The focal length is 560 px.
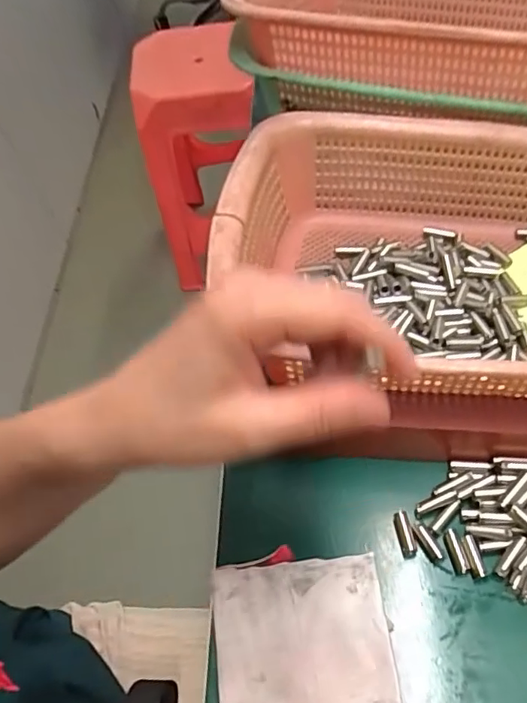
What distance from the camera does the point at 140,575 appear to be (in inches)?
19.49

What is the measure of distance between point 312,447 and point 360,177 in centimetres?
21.8

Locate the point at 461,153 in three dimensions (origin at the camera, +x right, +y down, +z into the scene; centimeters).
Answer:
(14.5, -13.8, 41.3)

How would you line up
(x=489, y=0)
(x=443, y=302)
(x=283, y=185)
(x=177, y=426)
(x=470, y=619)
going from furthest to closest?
(x=489, y=0) > (x=283, y=185) > (x=443, y=302) > (x=470, y=619) > (x=177, y=426)

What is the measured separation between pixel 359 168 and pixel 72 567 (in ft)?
1.314

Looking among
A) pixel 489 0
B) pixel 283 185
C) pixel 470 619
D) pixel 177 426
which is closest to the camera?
pixel 177 426

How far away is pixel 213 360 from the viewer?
0.637 ft

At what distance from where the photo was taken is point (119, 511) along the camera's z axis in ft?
1.598

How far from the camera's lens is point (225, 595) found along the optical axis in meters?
0.285

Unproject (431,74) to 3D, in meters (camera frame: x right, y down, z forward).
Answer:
(0.125, -0.194, 0.429)

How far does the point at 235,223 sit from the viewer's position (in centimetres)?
35.7

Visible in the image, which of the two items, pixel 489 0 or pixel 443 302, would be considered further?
pixel 489 0

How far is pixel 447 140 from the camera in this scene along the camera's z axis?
41.4 centimetres

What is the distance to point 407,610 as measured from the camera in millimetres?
269

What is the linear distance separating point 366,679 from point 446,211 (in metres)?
0.349

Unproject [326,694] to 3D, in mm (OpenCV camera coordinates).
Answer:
(30, 168, 246)

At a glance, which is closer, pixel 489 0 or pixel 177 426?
pixel 177 426

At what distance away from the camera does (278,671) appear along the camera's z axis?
0.256 m

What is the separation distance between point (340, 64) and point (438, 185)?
0.369ft

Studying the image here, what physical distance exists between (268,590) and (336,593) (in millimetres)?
37

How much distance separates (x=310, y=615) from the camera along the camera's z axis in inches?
10.71

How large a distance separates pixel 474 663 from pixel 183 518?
0.304 meters
